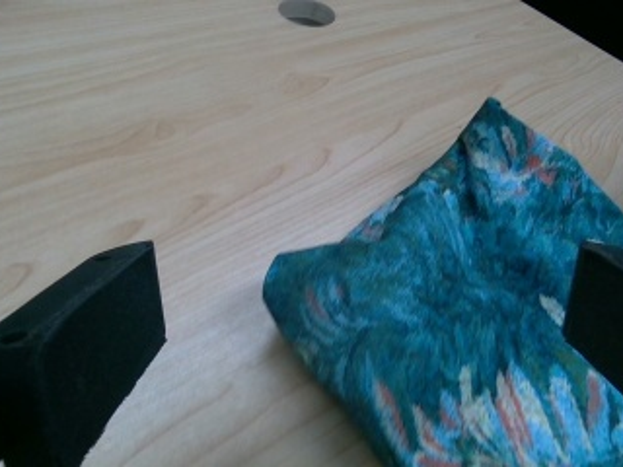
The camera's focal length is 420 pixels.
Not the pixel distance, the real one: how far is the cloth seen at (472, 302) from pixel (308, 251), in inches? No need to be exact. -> It's about 3 in.
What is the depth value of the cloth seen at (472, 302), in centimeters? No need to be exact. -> The cloth seen at (472, 302) sits about 16 cm away.
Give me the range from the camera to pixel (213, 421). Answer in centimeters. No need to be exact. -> Roughly 16 cm.
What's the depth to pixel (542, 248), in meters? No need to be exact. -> Depth: 0.20 m.
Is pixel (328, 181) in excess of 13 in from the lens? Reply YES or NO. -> NO
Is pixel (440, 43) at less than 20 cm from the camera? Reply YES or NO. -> NO
